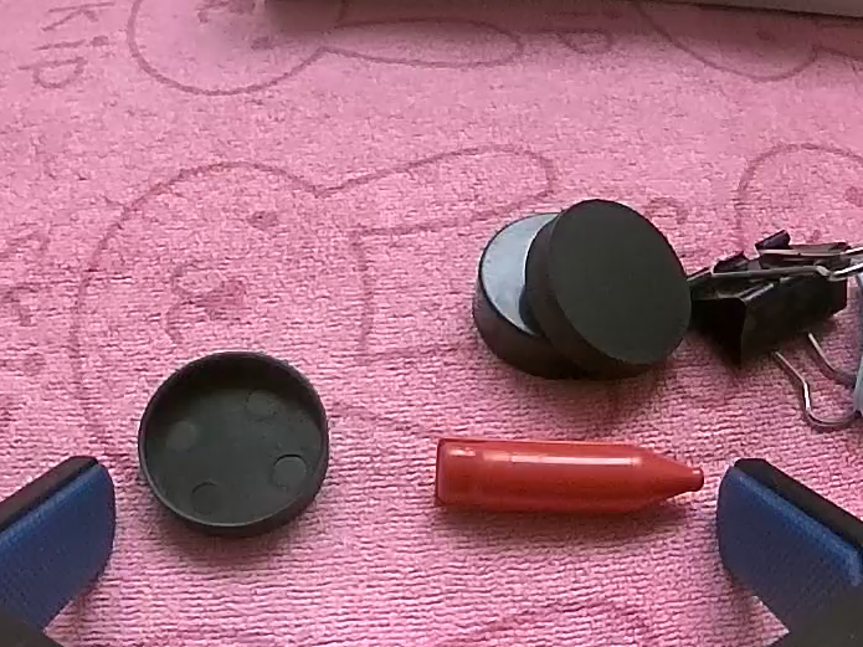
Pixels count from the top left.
Prompt: Would the upturned black cap at (232,441) be too wide for fingers opened to 20 mm? (Y/N)
Response: Y.

Prompt: in this photo, which way does the upturned black cap at (232,441) have to slide to end up at the black binder clip: right or left?
Response: Right.

Prompt: Up or down in the image: which way must the upturned black cap at (232,441) move to reach the black binder clip?
Response: Up.

